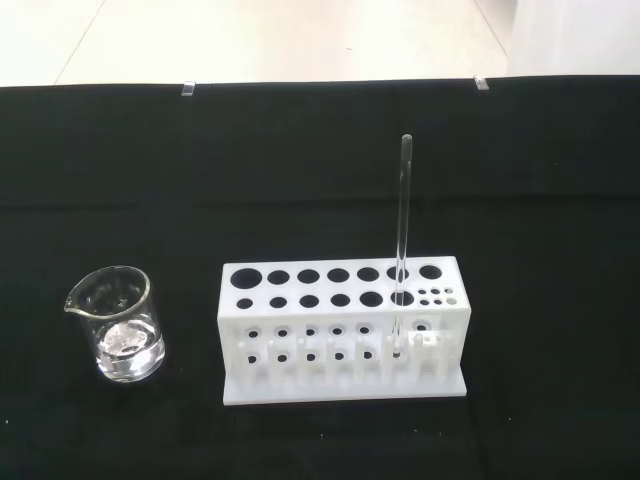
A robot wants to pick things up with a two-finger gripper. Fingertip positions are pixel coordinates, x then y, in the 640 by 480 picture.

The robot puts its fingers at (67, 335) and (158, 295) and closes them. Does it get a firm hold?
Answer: Yes

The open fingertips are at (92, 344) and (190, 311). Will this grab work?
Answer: No

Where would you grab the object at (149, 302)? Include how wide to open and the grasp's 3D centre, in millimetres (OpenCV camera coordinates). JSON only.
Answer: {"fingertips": [[63, 329], [161, 296]], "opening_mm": 90, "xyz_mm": [-196, 68, 576]}

